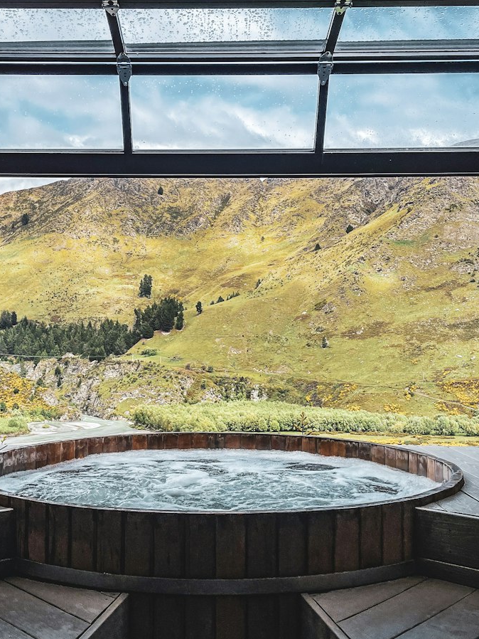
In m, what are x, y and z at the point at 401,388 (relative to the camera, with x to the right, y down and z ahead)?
(3.05, 1.29, 11.69)

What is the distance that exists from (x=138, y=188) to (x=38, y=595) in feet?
45.2

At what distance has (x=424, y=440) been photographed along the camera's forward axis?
816cm

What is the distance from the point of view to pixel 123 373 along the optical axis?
11.3 meters

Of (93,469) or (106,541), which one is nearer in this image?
(106,541)

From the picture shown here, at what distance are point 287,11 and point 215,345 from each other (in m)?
9.19

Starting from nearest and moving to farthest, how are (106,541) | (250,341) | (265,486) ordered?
1. (106,541)
2. (265,486)
3. (250,341)

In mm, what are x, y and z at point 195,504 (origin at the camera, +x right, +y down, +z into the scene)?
(-174, 718, 2394)

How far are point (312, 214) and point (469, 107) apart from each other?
1059 cm

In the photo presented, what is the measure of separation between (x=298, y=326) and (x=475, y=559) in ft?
35.6

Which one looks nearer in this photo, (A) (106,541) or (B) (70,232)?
(A) (106,541)

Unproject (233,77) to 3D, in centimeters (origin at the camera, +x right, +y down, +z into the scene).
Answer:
(-4, -159, 387)

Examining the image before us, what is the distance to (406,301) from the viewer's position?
1270 centimetres

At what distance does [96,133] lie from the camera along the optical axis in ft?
13.1

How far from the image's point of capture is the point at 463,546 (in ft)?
6.27

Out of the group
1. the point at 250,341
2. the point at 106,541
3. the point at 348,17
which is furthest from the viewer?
the point at 250,341

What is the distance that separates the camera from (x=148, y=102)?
3.91 meters

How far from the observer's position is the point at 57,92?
3.85 metres

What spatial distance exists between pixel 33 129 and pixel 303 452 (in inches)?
108

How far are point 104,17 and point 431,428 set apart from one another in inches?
277

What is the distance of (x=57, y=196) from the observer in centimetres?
1387

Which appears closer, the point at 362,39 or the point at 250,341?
the point at 362,39

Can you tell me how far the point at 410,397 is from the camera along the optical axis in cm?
1160
